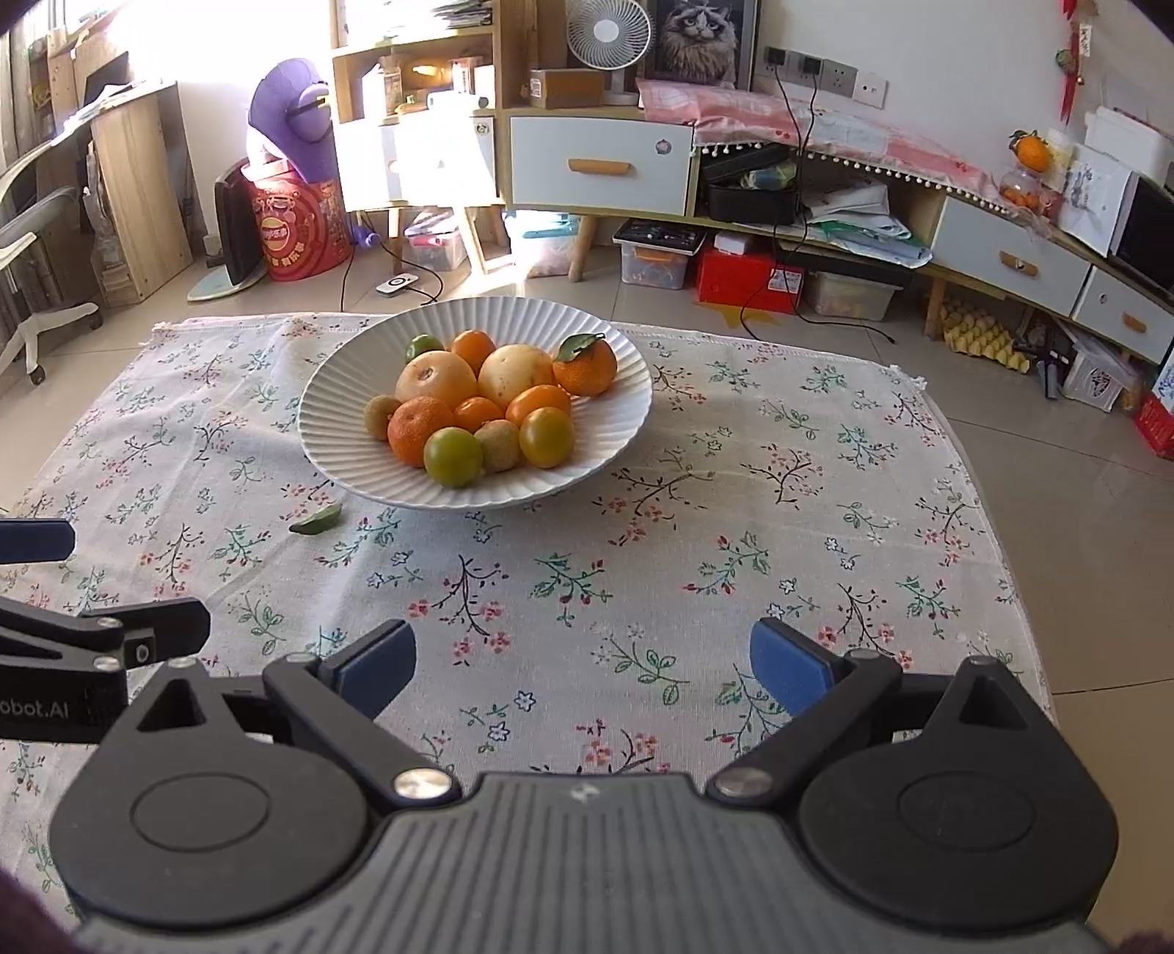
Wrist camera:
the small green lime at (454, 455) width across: 1 in
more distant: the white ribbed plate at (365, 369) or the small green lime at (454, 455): the white ribbed plate
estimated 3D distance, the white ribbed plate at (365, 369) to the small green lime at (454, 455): 5 in
